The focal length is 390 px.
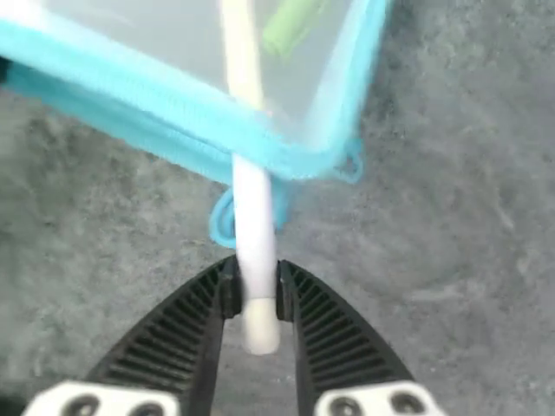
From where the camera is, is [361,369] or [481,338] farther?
[481,338]

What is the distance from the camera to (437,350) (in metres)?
0.252

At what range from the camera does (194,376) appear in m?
0.084

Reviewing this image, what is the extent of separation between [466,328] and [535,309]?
0.046 meters

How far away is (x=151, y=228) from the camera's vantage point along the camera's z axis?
0.230 metres

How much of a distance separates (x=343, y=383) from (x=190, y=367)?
0.033 meters

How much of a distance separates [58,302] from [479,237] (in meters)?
0.259

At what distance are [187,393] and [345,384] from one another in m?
0.033

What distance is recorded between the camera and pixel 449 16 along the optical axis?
0.218 meters

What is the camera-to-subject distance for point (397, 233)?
237mm

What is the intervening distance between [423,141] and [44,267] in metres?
0.235

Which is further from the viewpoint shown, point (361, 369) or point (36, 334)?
point (36, 334)

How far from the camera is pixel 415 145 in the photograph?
228mm

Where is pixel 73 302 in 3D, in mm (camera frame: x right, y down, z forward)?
(-128, 57, 237)

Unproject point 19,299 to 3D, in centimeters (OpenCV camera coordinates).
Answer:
(-16.0, 5.5, 23.6)

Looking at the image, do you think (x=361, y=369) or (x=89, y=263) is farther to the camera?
(x=89, y=263)

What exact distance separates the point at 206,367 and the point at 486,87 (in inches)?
8.49

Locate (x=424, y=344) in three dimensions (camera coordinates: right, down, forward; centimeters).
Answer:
(8.9, 8.7, 25.1)

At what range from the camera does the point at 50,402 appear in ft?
0.238

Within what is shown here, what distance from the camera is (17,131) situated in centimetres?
21.7

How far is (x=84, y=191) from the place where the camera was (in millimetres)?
225
